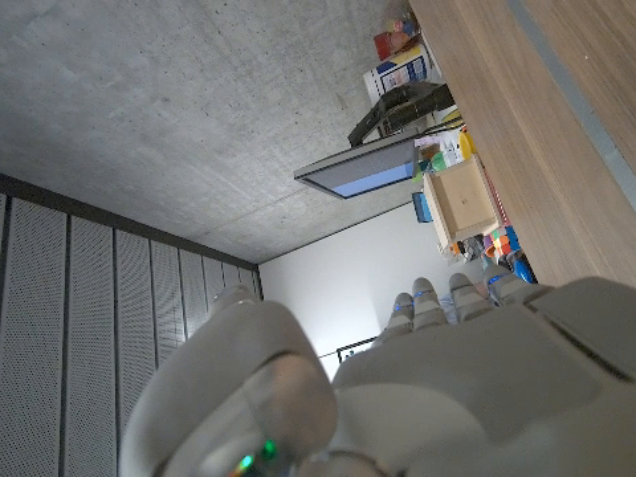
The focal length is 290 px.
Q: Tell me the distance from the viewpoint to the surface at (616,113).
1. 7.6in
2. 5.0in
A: 1
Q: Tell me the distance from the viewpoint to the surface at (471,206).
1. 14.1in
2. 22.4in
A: 2
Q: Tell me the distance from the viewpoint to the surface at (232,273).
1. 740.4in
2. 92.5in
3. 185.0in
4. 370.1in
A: 2
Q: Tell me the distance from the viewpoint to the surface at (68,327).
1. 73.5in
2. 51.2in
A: 2
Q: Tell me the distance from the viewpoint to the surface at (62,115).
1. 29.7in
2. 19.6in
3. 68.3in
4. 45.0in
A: 4
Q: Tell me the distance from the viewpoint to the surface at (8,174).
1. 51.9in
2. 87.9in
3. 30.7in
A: 1
